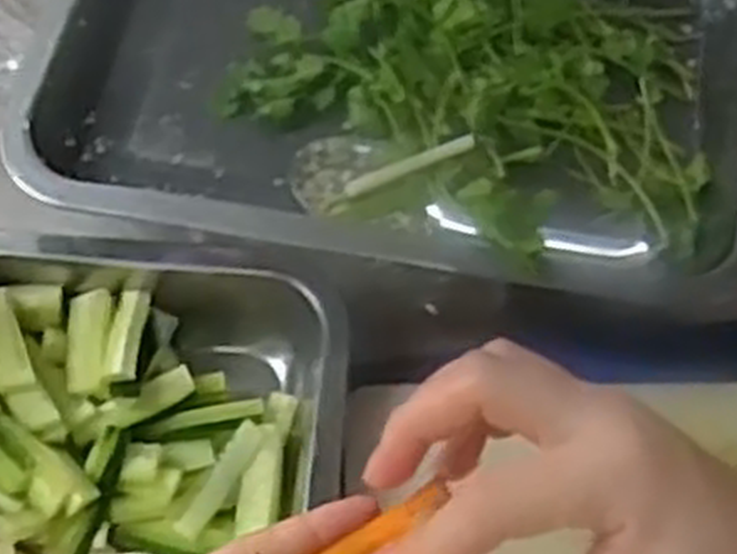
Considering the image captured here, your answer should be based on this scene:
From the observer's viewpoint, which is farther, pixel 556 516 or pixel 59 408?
pixel 59 408

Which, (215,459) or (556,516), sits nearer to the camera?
(556,516)

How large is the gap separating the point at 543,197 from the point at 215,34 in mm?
177

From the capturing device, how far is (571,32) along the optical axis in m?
0.53

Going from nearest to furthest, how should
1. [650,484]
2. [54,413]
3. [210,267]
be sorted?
[650,484] → [54,413] → [210,267]

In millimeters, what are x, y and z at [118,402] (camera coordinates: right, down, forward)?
(-100, 49, 476)

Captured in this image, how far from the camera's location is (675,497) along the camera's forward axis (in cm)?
31.6

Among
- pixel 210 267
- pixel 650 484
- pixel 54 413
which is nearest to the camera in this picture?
pixel 650 484

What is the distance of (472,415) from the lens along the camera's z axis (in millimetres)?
333

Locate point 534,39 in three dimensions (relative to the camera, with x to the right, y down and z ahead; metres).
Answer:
(0.075, -0.107, 0.523)

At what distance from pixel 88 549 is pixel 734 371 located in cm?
28.9

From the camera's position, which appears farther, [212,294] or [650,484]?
[212,294]

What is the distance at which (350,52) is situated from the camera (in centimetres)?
53.2

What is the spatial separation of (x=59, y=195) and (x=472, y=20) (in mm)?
194

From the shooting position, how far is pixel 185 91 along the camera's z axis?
1.736 feet

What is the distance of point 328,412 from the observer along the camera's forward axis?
0.46 metres

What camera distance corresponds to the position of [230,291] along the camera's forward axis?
0.53m

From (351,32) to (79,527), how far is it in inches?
9.50

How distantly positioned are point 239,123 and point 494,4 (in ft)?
0.41

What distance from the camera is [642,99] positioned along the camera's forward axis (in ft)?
1.69

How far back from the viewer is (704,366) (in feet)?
1.78

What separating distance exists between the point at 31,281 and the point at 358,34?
180 mm

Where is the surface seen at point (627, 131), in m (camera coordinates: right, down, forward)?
(0.114, -0.064, 0.512)
